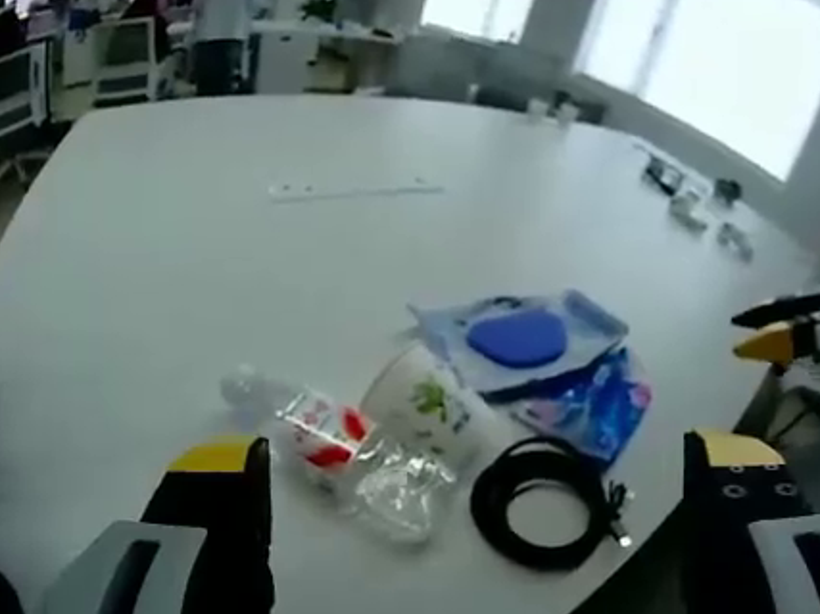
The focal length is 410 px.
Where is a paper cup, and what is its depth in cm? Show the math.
Pixel: (415, 400)
Opposite edges: (382, 370), (480, 448)
Span in the image = √((480 − 382)² + (448 − 370)²) = 125 px
Physical span ≈ 8.6 cm
Depth = focal length × physical span ÷ span in the image = 410 × 8.6 ÷ 125 = 28.2 cm
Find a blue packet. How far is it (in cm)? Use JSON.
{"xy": [590, 407], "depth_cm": 32.0}
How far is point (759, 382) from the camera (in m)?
0.466
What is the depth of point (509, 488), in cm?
27.3
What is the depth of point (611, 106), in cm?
258.1
